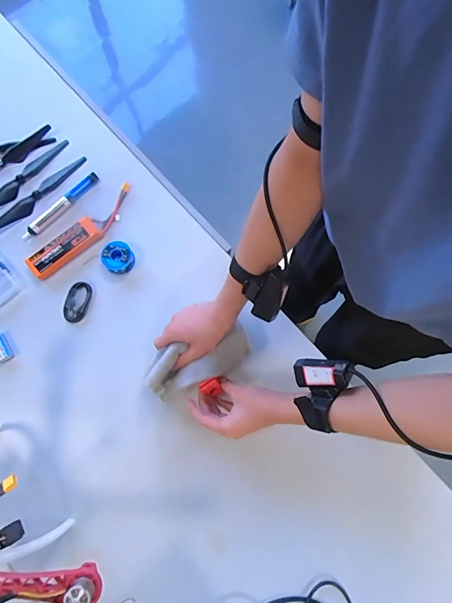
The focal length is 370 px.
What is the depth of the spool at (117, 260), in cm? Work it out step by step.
Endpoints: (100, 258), (135, 258)
Real size ~ 6.4 cm
Apparent size = 135 - 100 = 35 px
Distance = focal length * real size / apparent size = 370 * 6.4 / 35 = 67.7 cm
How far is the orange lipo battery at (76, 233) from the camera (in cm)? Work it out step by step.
Endpoints: (27, 267), (130, 186)
Real size ~ 24.2 cm
Apparent size = sqrt((130 - 27)**2 + (267 - 186)**2) = 131 px
Distance = focal length * real size / apparent size = 370 * 24.2 / 131 = 68.4 cm
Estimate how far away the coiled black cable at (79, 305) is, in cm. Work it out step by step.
Endpoints: (85, 282), (69, 323)
Real size ~ 8.0 cm
Apparent size = sqrt((85 - 69)**2 + (323 - 282)**2) = 44 px
Distance = focal length * real size / apparent size = 370 * 8.0 / 44 = 67.3 cm
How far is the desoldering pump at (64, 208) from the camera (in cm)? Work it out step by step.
Endpoints: (23, 238), (97, 176)
Real size ~ 18.5 cm
Apparent size = sqrt((97 - 23)**2 + (238 - 176)**2) = 97 px
Distance = focal length * real size / apparent size = 370 * 18.5 / 97 = 70.6 cm
